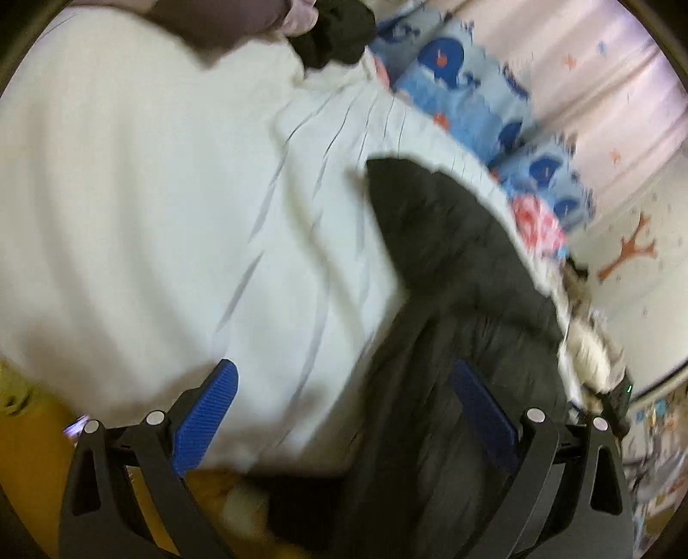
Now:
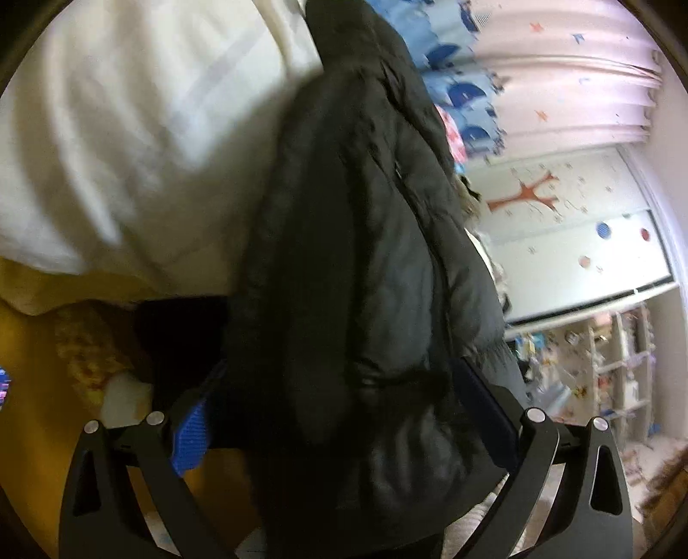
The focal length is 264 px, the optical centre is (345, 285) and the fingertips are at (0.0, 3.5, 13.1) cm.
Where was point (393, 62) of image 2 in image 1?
[465, 264]
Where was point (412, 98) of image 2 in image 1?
[489, 295]
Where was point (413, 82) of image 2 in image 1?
[488, 282]
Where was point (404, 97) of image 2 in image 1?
[480, 300]
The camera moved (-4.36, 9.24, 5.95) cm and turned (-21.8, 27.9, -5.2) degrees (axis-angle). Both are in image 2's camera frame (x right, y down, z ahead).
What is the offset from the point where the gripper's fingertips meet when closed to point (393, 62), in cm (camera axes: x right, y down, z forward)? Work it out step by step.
Same point in image 1: (465, 264)
Lens distortion: too large to triangulate
Depth by eye ≈ 15.0 cm
Right of the camera ≈ 3.8 cm
Down from the camera ≈ -17.7 cm
From the fingertips = (right, down, depth) − fingertips = (3.8, -17.7, 15.0) − (0.0, 3.5, 13.1) = (3.8, -21.2, 1.9) cm
Would closing now pinch that exact spot? no
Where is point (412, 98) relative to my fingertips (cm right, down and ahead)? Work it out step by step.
Same point in image 1: (489, 295)
Lens distortion: too large to triangulate
Depth by eye ≈ 16.8 cm
Right of the camera ≈ 5.4 cm
Down from the camera ≈ -15.0 cm
From the fingertips = (right, down, depth) − fingertips = (5.4, -15.0, 16.8) − (0.0, 3.5, 13.1) = (5.4, -18.5, 3.7) cm
Would closing now pinch that exact spot? no
